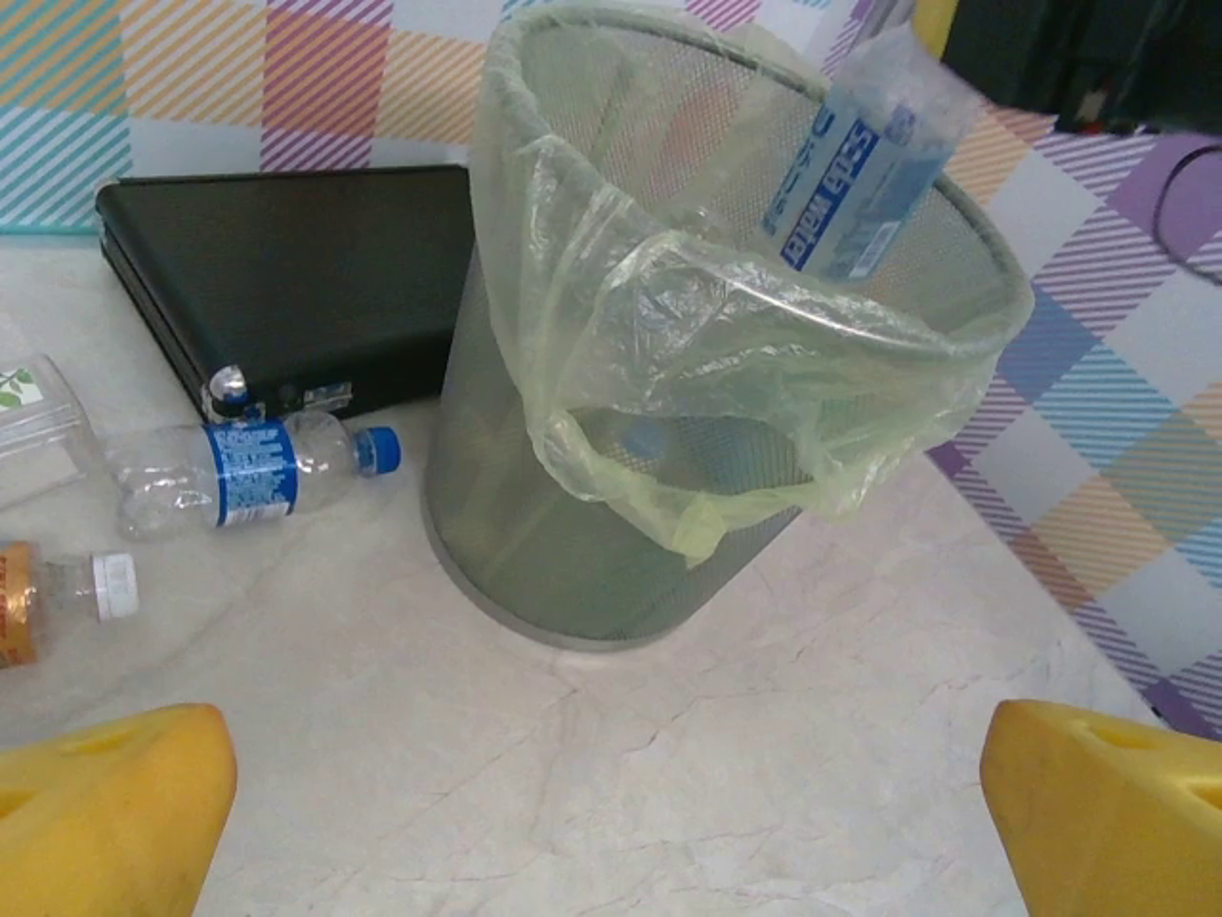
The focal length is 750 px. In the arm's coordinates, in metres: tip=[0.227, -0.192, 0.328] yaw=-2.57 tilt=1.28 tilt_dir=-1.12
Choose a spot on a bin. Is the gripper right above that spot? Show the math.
Bin: pixel (573, 533)
Where the gripper would land: below the picture
Error right in the picture ~ 0.059 m
Error up in the picture ~ 0.199 m
Picture right, in the arm's axes = (cos(yaw), sin(yaw)) = (cos(-2.57), sin(-2.57)) = (-0.841, -0.541)
Picture up, in the arm's axes = (-sin(yaw), cos(yaw)) = (0.541, -0.841)
Move = error right * picture right + error up * picture up = 0.059 * (-0.841, -0.541) + 0.199 * (0.541, -0.841) = (0.058, -0.199) m
New position = tip + move = (0.227, -0.192) + (0.058, -0.199) = (0.285, -0.391) m
Length of the move = sqrt(0.058**2 + (-0.199)**2) = 0.207 m
Lined up (within 0.02 m)? 0.207 >= 0.02, so no
